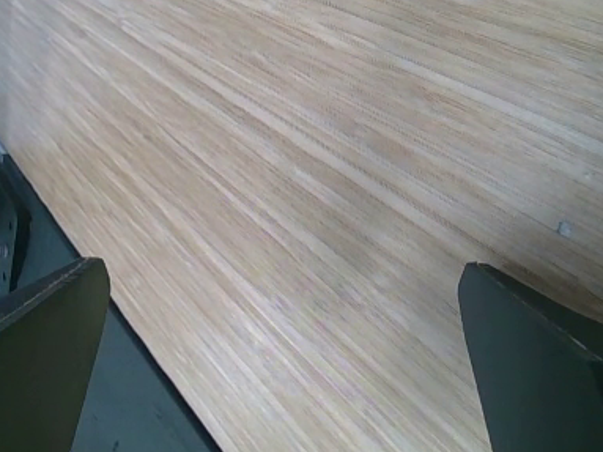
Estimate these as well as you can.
Is the surface at [98, 3] nearer to the camera than the surface at [254, 0], or the other way round?
Answer: The surface at [254, 0]
Need depth of the surface at [54, 358] from the camera. (Unit: mm)
Answer: About 119 mm
Is the surface at [236, 348] nearer than 400 mm to the camera or not? Answer yes or no.
Answer: Yes
How far away from the viewer does the surface at [38, 369] sit in mm?
Answer: About 112 mm
Camera distance of the surface at [540, 369] in mm?
Answer: About 106 mm
How much distance separates the camera from the surface at [44, 391] in mm?
Answer: About 115 mm
